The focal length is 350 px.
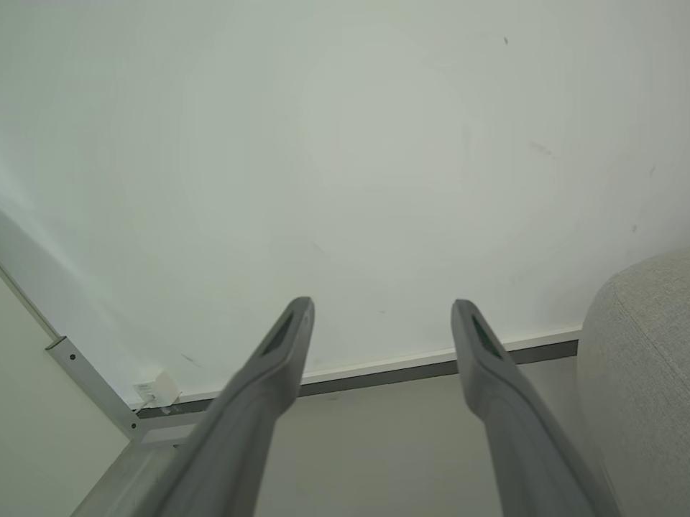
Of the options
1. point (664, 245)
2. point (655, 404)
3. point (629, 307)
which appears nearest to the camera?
point (655, 404)

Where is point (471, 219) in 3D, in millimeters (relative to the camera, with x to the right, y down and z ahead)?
(223, -70, 605)

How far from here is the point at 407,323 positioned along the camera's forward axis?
2.407 ft

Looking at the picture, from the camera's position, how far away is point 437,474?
1.866 ft

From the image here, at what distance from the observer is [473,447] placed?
583mm

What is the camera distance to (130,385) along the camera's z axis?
104.0cm

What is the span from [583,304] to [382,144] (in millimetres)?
482

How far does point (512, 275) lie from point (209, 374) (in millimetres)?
802

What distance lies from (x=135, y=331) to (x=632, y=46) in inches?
45.83

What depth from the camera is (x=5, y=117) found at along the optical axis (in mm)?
752

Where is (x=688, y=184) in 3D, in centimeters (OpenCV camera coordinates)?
(54.5, -12.2, 49.0)

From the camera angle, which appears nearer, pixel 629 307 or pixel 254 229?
pixel 629 307

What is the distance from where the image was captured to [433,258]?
655 millimetres

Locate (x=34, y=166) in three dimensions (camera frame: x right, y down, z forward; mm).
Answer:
(-641, -188, 788)

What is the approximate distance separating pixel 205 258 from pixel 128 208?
0.181 metres

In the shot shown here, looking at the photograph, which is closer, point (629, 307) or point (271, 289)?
point (629, 307)

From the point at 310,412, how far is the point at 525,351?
528mm

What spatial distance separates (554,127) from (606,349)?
356mm

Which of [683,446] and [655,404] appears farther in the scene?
[655,404]

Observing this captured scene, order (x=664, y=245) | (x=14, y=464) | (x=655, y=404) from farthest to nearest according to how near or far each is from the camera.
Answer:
(x=14, y=464), (x=664, y=245), (x=655, y=404)

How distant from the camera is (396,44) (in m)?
0.527

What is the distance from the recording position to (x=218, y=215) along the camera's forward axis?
2.396ft

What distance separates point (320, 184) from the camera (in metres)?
0.650
